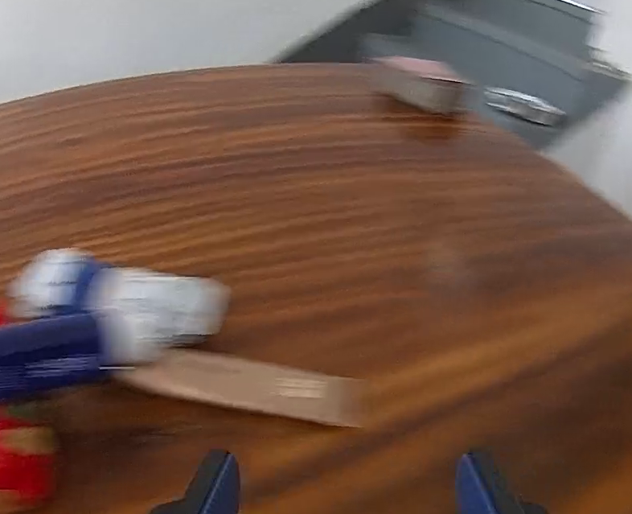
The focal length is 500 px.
Checking: how far is the spot at pixel column 116, row 172 from my camera right now? ~376 mm
Depth of the spot at pixel column 93, row 44 from the viewer? ~1515 mm
When you look at this picture and think about how far things are from the camera, which would you say is nearer, the spot at pixel column 72, row 25 or the spot at pixel column 467, row 339? the spot at pixel column 467, row 339
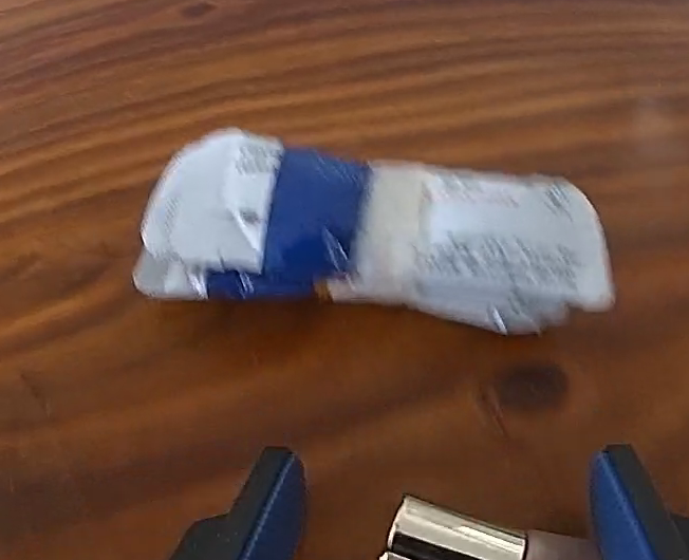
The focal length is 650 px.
Checking: how far is the spot at pixel column 30, row 557 from my camera right now? ~118 mm
Depth of the spot at pixel column 320, row 112 from the viewer? ~205 mm
